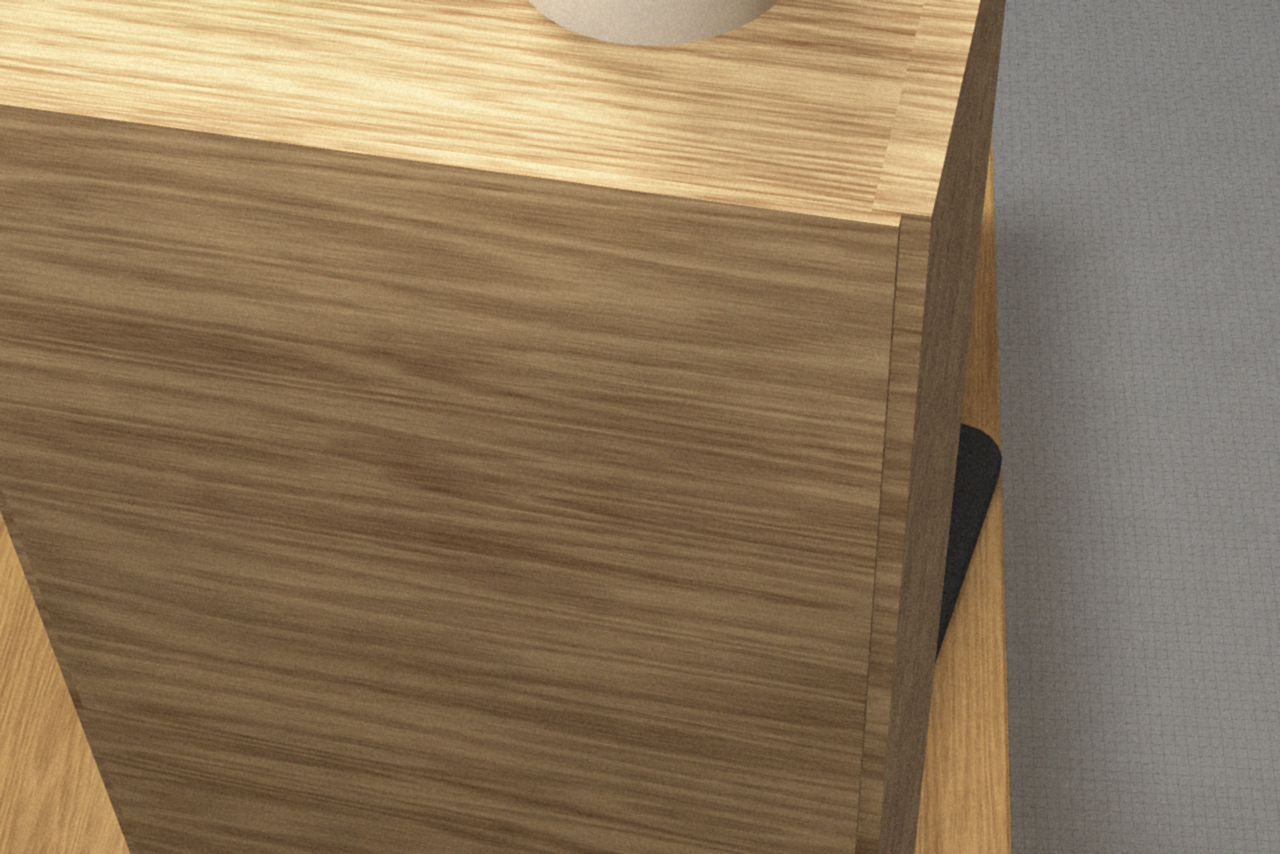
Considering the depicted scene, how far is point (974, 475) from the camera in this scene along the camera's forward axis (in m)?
1.232

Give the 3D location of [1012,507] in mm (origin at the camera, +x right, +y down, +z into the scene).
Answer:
(366, 79, 2217)

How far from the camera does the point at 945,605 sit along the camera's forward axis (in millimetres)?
1173

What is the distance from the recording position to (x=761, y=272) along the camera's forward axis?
450mm

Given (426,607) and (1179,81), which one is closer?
(426,607)

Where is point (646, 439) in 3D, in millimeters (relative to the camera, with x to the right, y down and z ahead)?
(1, 3, 496)

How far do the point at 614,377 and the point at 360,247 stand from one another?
6.1cm

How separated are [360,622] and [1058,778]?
1521mm

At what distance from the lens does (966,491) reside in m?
1.224

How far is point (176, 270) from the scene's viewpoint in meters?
0.491

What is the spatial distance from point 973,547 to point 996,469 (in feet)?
0.184

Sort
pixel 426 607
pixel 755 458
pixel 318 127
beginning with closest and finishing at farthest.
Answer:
pixel 318 127
pixel 755 458
pixel 426 607

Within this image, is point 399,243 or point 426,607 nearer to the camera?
point 399,243

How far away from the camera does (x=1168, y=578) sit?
7.058ft

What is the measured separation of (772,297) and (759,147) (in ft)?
0.099

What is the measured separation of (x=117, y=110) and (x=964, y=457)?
2.731ft

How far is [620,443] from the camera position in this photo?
49.9 centimetres

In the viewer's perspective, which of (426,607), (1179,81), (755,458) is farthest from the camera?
(1179,81)

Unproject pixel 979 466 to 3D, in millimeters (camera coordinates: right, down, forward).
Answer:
(186, 22, 1236)

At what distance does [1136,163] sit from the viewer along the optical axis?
2549mm

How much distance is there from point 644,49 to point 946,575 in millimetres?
749

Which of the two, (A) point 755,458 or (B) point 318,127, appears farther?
(A) point 755,458

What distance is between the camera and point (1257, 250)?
8.032 feet
